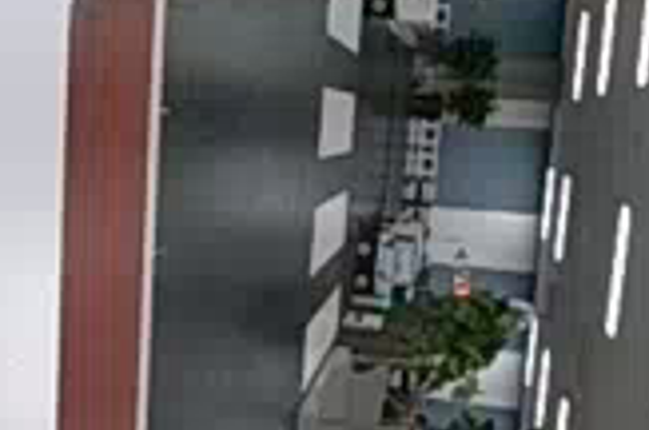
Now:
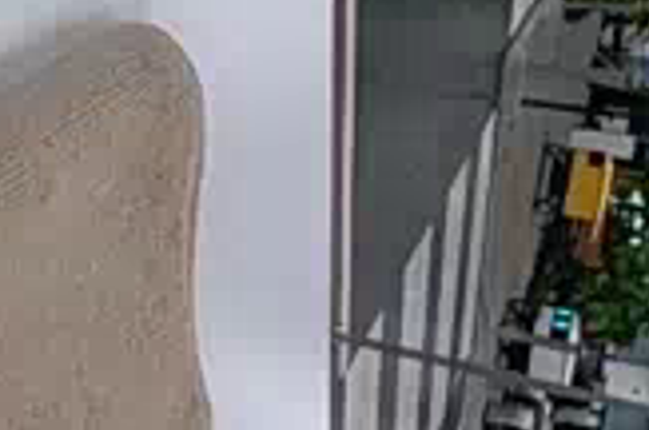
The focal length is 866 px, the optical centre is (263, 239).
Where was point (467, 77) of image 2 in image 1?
[262, 428]
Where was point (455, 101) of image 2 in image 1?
out of view
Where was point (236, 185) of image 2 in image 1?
out of view
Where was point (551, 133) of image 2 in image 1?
out of view
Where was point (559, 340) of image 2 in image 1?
out of view
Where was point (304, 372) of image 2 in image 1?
out of view
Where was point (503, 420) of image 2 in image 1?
out of view
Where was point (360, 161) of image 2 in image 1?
out of view
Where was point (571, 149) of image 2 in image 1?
out of view
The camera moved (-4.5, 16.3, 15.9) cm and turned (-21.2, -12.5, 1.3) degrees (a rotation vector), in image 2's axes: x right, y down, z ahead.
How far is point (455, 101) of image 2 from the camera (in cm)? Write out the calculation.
Match in image 1: out of view, so can't triangulate
Estimated depth: about 514.6 cm
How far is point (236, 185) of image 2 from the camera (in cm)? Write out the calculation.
Match in image 1: out of view, so can't triangulate
Estimated depth: about 42.6 cm
